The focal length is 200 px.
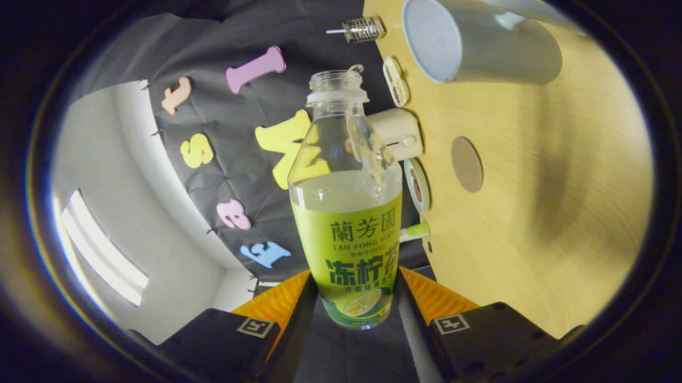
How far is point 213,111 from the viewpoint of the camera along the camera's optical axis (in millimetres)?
791

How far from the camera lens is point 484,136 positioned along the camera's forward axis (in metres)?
0.217

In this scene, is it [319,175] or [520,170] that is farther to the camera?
[520,170]

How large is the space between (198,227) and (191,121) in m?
0.945

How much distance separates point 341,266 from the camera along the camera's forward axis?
0.094 m

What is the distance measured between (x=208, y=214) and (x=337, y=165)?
1411 mm

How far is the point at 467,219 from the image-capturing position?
0.352 metres

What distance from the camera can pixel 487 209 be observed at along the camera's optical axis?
255mm

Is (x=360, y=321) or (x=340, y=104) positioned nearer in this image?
(x=340, y=104)

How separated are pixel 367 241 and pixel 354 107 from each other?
73 millimetres

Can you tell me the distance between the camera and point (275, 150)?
0.855 m

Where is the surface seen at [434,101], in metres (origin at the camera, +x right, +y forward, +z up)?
(0.191, 0.347, 0.215)

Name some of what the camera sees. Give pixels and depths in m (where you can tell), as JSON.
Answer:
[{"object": "uncapped bottle", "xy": [347, 207], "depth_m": 0.084}, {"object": "cup", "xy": [482, 41]}]

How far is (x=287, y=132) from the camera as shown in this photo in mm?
803

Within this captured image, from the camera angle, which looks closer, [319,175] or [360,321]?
[319,175]

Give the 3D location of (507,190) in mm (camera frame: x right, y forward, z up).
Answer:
(209, 190, 0)

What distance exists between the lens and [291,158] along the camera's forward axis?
0.865m

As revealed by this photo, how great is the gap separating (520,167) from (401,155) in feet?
1.100
